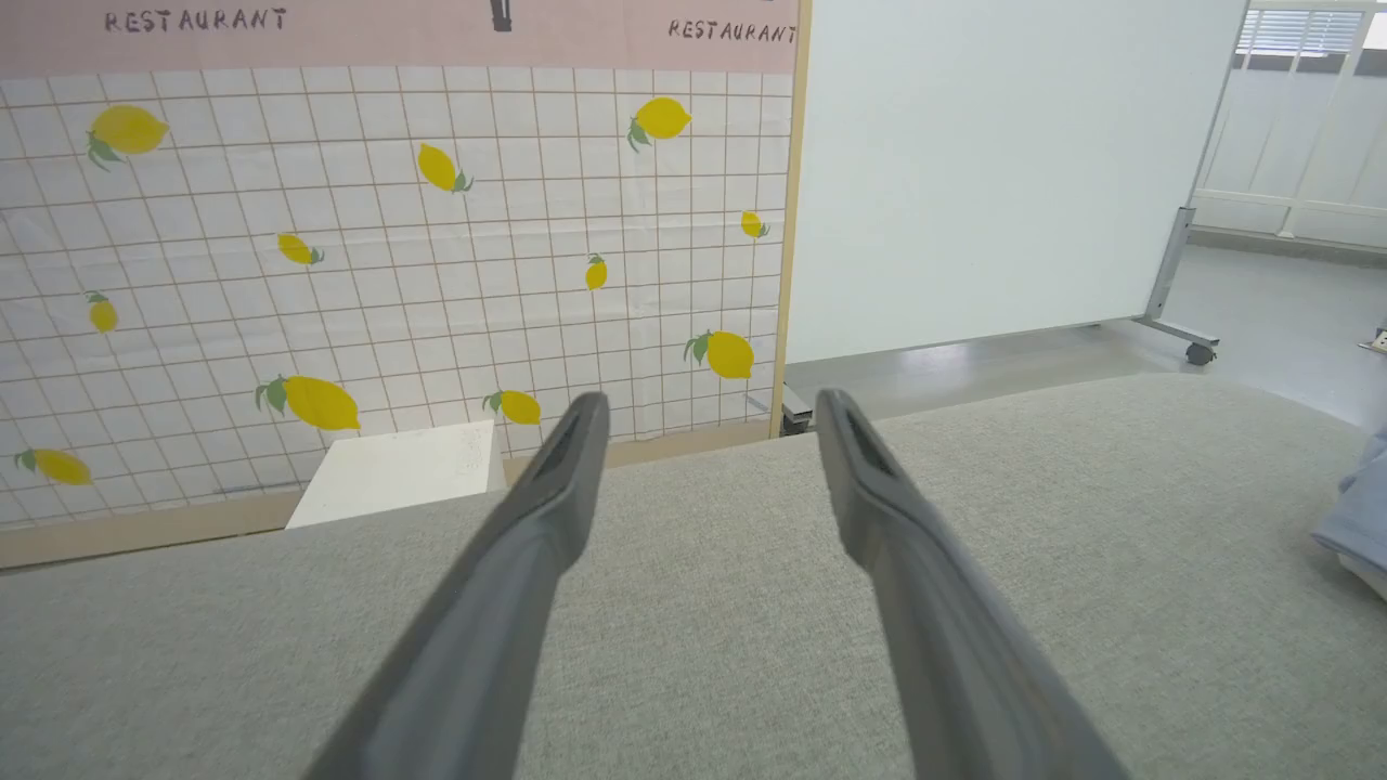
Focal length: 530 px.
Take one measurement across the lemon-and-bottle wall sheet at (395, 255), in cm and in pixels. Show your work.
Physical size ≈ 46.7 cm
Endpoints: (390, 67), (400, 429)
Size in the image = sqrt((400 - 390)^2 + (429 - 67)^2) = 362 px
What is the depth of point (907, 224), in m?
1.060
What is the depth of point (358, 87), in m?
0.579
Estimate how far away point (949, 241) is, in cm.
110.5
